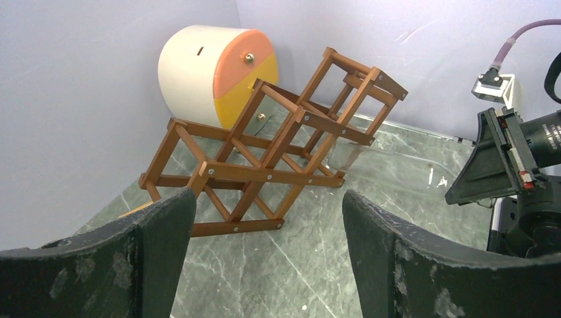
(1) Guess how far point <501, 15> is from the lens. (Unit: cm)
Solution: 50.6
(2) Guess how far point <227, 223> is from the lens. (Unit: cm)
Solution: 44.2
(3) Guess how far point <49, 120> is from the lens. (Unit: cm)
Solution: 49.4
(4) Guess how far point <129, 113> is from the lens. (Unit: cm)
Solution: 61.5
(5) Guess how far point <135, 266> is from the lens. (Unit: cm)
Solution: 8.8
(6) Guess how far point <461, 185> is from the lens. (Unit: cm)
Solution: 36.3
